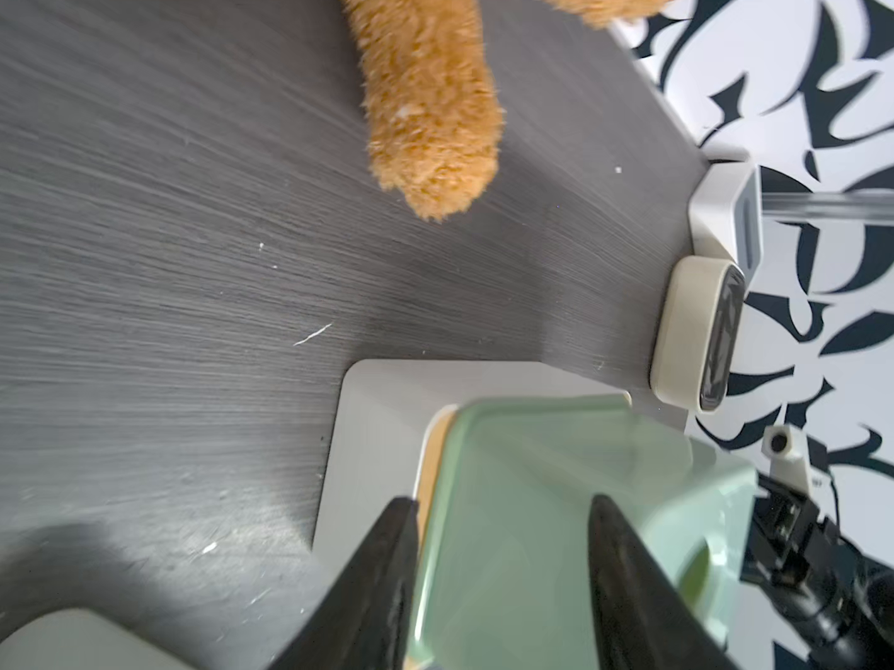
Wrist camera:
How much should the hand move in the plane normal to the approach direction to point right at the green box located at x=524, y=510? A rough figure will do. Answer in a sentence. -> Aligning the claw with the green box located at x=524, y=510 in the gripper frame takes 1cm to the right and 7cm down.
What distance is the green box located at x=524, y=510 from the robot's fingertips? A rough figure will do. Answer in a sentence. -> The Euclidean distance from the gripper fingertips to the green box located at x=524, y=510 is 9cm.
